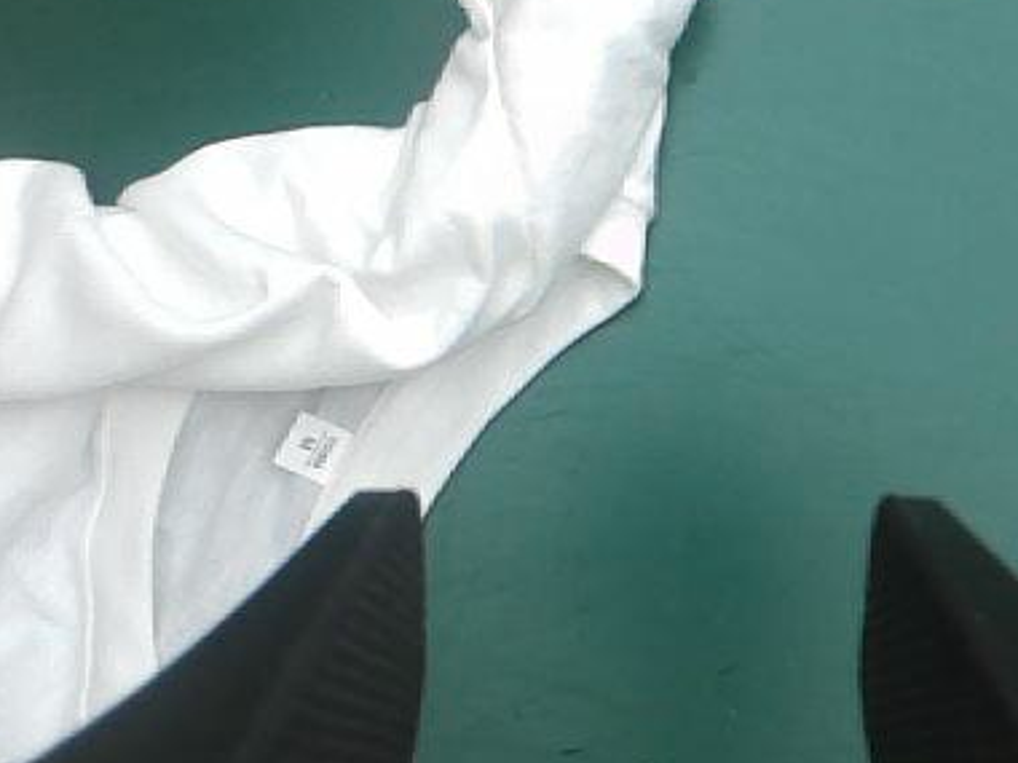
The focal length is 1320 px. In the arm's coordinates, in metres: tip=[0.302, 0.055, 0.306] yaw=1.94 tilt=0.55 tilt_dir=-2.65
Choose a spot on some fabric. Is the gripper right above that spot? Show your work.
Fabric: pixel (38, 389)
Where the gripper would land: (688, 524)
Offset right in the image ≈ -0.170 m
Offset up in the image ≈ 0.030 m
Image right, in the arm's axes = (cos(yaw), sin(yaw)) = (cos(1.94), sin(1.94)) = (-0.361, 0.933)
Image up, in the arm's axes = (-sin(yaw), cos(yaw)) = (-0.933, -0.361)
Move = offset right * image right + offset up * image up = -0.170 * (-0.361, 0.933) + 0.030 * (-0.933, -0.361) = (0.033, -0.169) m
Goal = tip + move = (0.302, 0.055) + (0.033, -0.169) = (0.335, -0.114) m
Distance to move = sqrt(0.033^2 + (-0.169)^2) = 0.172 m
Lined up (within 0.02 m)? 0.172 >= 0.02, so no
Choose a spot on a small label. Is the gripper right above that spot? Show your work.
Small label: pixel (314, 448)
Where the gripper would land: (688, 524)
Offset right in the image ≈ -0.095 m
Offset up in the image ≈ 0.017 m
Image right, in the arm's axes = (cos(yaw), sin(yaw)) = (cos(1.94), sin(1.94)) = (-0.361, 0.933)
Image up, in the arm's axes = (-sin(yaw), cos(yaw)) = (-0.933, -0.361)
Move = offset right * image right + offset up * image up = -0.095 * (-0.361, 0.933) + 0.017 * (-0.933, -0.361) = (0.018, -0.095) m
Goal = tip + move = (0.302, 0.055) + (0.018, -0.095) = (0.320, -0.040) m
Distance to move = sqrt(0.018^2 + (-0.095)^2) = 0.097 m
Lined up (within 0.02 m)? 0.097 >= 0.02, so no
